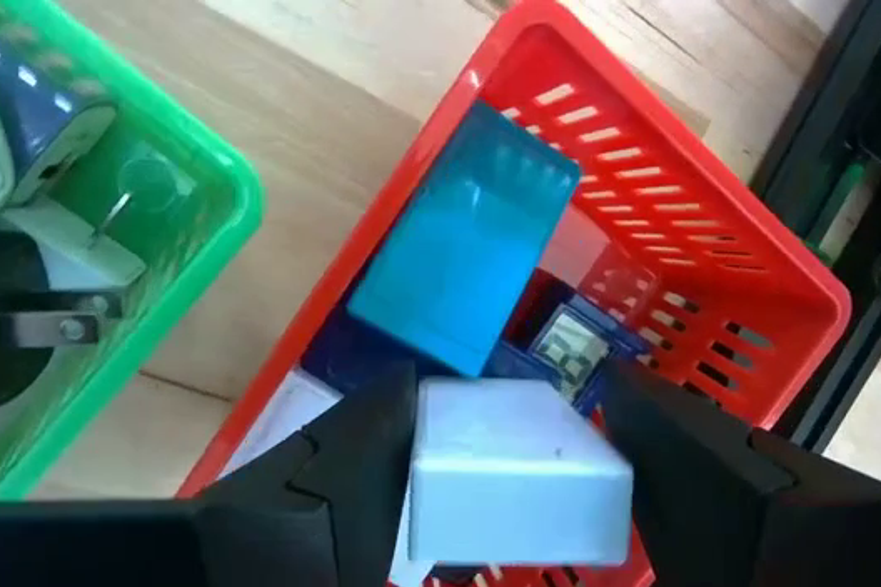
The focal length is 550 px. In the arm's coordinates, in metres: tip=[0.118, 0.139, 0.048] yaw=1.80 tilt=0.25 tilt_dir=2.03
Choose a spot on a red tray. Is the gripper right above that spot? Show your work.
Red tray: pixel (723, 250)
Spot straight below the gripper: (524, 390)
Error right in the image: about 0.065 m
Error up in the image: about 0.019 m
Image right, in the arm's axes = (cos(yaw), sin(yaw)) = (cos(1.80), sin(1.80)) = (-0.227, 0.974)
Image up, in the arm's axes = (-sin(yaw), cos(yaw)) = (-0.974, -0.227)
Move = error right * image right + error up * image up = 0.065 * (-0.227, 0.974) + 0.019 * (-0.974, -0.227) = (-0.033, 0.059) m
Goal = tip + move = (0.118, 0.139) + (-0.033, 0.059) = (0.085, 0.198) m
Distance to move = sqrt((-0.033)^2 + 0.059^2) = 0.068 m
Lined up (within 0.02 m)? 0.068 >= 0.02, so no
